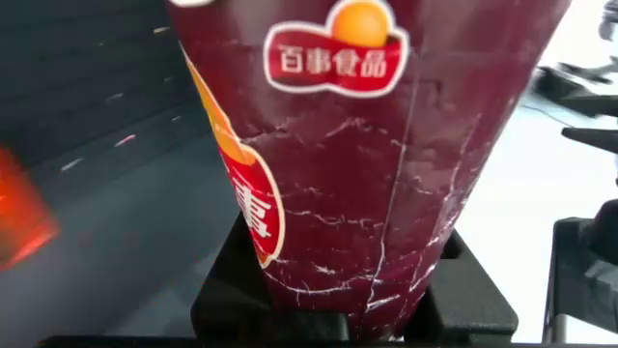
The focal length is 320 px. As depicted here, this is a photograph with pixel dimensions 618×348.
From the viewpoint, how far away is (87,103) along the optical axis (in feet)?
0.986

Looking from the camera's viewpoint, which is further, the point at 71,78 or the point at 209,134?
the point at 209,134

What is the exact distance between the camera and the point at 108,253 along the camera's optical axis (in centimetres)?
29.4

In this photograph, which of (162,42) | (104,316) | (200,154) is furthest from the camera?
(200,154)

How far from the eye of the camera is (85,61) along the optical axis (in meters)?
0.283

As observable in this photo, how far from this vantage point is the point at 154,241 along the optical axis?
1.020ft

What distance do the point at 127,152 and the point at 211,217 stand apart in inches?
4.89

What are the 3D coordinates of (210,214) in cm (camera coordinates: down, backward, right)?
(3.8, -34.5, -10.5)

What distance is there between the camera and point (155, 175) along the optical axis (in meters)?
0.376

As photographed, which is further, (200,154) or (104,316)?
(200,154)

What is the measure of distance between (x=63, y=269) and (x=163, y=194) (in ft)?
0.369

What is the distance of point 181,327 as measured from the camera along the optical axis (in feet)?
0.836

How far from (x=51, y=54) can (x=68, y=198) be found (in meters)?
0.144

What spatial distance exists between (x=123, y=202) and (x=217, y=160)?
118 mm

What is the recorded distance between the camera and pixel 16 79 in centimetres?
25.2

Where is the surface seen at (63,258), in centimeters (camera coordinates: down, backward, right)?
(7.1, -28.4, -21.9)

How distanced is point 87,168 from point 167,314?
182 mm

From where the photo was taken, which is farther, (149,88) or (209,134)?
(209,134)

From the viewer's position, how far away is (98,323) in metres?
0.249

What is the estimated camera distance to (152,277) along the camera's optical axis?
0.282 metres

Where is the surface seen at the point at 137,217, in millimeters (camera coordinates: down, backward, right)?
(41, -329, -176)

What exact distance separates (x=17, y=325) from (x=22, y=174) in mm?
127

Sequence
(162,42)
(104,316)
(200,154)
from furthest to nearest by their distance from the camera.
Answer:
(200,154) → (162,42) → (104,316)
